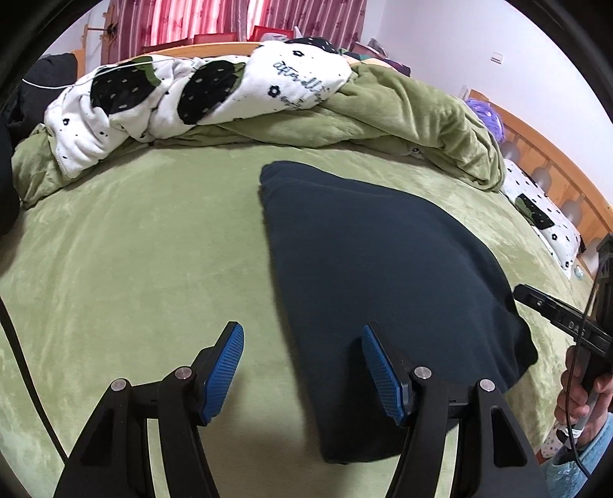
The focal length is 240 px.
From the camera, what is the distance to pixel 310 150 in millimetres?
470

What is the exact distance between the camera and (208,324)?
200 mm

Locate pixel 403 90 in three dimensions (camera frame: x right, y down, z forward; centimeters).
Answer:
(24.6, -42.9, 41.6)

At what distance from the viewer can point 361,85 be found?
43.8 centimetres

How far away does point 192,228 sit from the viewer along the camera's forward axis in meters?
0.274

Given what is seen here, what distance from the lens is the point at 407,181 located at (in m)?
0.471

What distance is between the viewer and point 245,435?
144 millimetres

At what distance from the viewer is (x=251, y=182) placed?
35.9 centimetres

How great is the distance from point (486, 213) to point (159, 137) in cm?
83.2

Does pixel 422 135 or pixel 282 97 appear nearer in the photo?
pixel 282 97

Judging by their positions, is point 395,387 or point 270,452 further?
point 270,452

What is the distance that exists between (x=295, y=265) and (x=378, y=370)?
11.9 centimetres

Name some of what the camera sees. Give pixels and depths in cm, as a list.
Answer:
- dark navy garment (383, 276): 15.8 cm
- green bed cover (134, 268): 22.1 cm

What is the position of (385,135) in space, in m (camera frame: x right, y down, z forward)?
(0.207, -0.330, 0.499)

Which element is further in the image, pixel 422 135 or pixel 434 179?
pixel 434 179

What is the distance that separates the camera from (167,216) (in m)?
0.282

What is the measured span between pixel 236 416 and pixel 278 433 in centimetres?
3.5

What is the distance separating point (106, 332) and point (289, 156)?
1.419 feet
